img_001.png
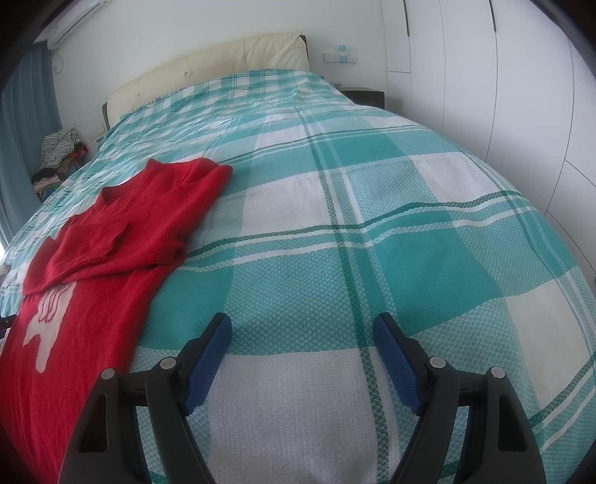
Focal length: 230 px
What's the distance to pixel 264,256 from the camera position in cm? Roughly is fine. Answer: 16
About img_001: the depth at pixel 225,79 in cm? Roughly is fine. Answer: 103
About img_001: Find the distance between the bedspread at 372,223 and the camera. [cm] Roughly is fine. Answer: 16
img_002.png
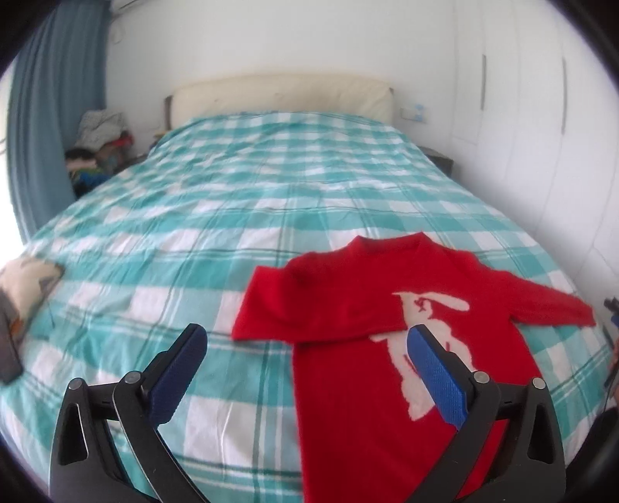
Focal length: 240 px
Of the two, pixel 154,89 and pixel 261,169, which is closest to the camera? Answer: pixel 261,169
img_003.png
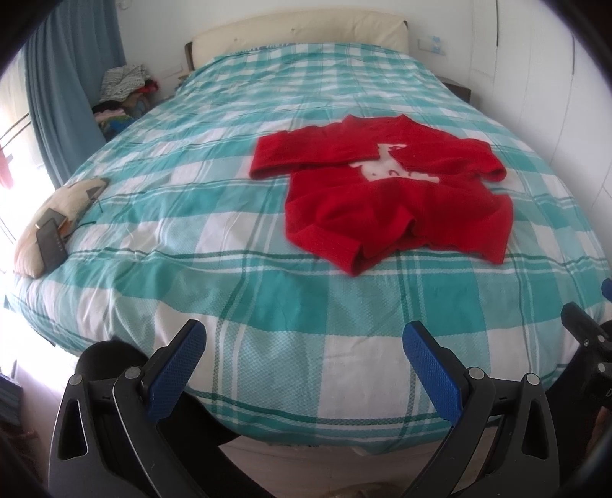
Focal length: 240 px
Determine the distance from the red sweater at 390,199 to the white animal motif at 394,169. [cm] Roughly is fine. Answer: 13
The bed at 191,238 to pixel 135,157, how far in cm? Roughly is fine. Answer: 53
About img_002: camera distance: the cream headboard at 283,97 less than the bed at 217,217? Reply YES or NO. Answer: NO
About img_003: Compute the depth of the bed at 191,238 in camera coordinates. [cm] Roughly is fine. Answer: 31
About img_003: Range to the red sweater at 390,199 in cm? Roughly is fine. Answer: 27
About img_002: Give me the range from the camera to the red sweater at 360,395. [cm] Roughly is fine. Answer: 22
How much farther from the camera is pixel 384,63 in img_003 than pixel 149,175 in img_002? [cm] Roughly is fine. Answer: 15
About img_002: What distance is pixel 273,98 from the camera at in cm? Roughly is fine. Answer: 132
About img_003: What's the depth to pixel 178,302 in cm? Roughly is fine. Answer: 22
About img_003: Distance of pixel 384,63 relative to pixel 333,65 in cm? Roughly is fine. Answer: 34
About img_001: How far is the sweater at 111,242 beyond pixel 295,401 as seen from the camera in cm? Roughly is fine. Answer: 9
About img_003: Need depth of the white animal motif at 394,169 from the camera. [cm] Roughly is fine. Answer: 36
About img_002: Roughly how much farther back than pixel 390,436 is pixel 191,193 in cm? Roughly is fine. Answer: 49
